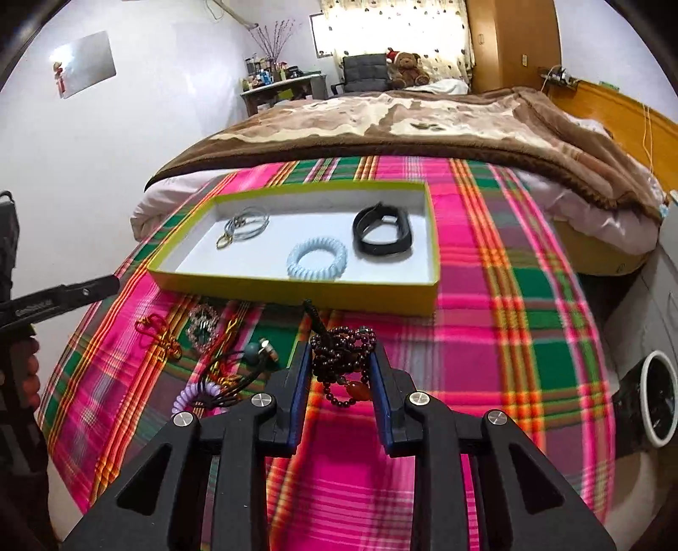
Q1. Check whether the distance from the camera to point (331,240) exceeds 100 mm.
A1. yes

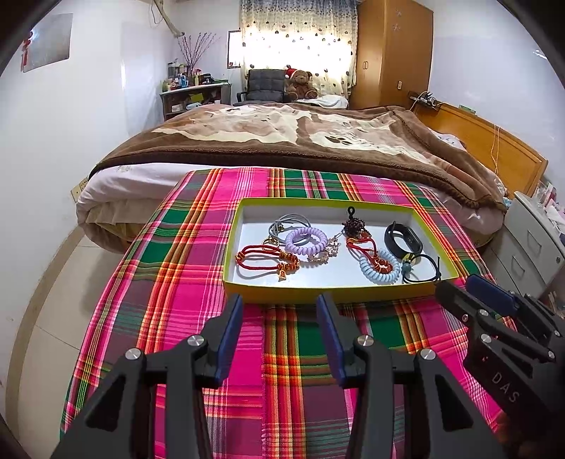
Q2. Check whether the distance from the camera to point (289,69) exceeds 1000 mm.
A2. yes

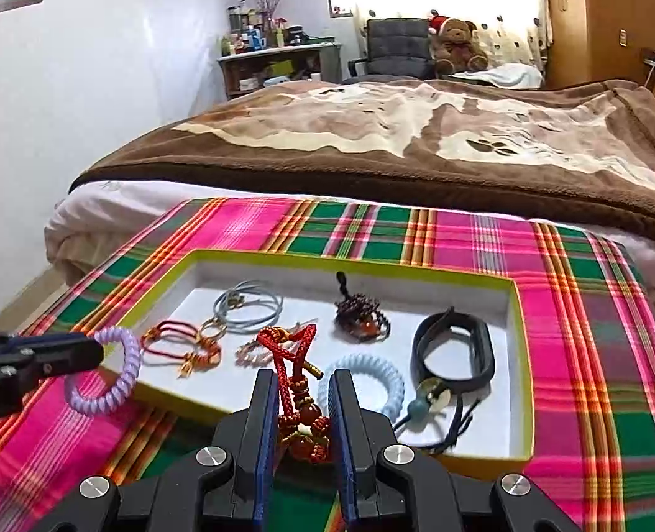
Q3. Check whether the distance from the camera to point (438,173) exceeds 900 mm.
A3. no

